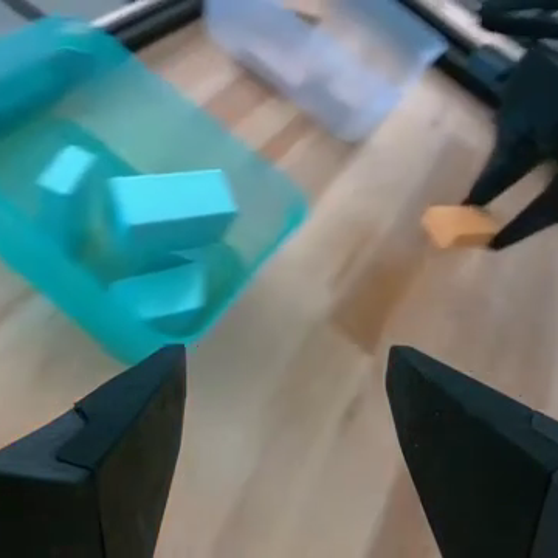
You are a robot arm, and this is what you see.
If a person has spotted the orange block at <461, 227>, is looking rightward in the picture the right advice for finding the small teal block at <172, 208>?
no
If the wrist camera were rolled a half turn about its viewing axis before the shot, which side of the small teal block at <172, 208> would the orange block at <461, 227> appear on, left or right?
left
